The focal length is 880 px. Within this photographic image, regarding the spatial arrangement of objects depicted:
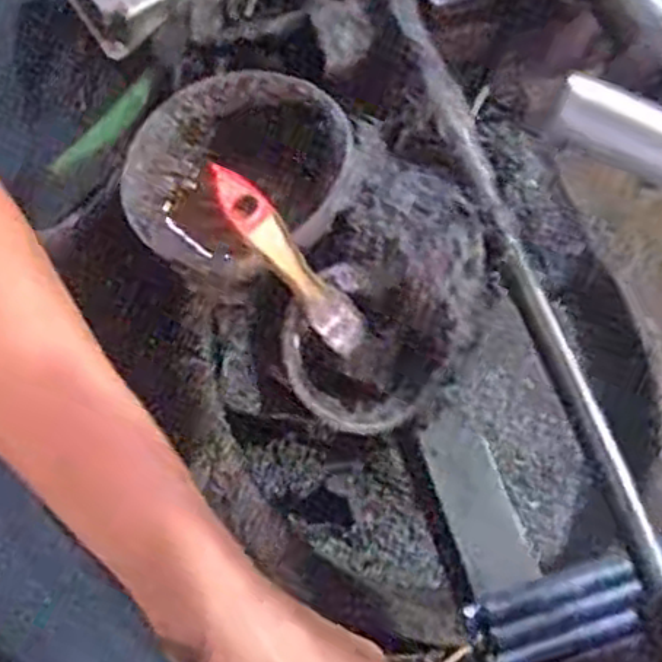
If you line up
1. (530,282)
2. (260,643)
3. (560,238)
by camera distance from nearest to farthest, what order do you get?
(260,643) → (530,282) → (560,238)

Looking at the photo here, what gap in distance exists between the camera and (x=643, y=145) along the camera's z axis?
0.247 meters

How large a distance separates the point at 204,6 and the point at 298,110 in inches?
4.12

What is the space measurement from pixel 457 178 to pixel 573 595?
22.1cm

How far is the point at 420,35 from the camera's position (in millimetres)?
486

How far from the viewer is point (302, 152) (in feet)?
1.612

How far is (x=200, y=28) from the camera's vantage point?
0.524m

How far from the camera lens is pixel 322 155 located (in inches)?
19.18

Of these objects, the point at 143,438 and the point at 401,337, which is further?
the point at 401,337

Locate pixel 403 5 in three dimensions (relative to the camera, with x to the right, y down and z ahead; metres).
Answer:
(0.040, -0.184, 0.493)

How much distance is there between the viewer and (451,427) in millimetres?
516

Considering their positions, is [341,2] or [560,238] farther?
[560,238]

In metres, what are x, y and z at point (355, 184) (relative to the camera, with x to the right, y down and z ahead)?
(0.013, -0.080, 0.481)

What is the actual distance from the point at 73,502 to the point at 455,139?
10.50 inches

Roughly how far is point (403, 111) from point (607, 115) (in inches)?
9.55

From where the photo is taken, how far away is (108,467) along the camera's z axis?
0.332 metres

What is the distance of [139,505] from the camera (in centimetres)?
33.1

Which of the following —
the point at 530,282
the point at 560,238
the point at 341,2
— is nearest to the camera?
the point at 530,282

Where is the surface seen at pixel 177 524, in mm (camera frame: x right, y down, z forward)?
(-57, 71, 330)

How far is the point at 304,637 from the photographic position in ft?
1.123

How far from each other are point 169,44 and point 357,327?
21.4cm

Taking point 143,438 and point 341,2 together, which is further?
point 341,2

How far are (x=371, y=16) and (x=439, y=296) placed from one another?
0.545ft
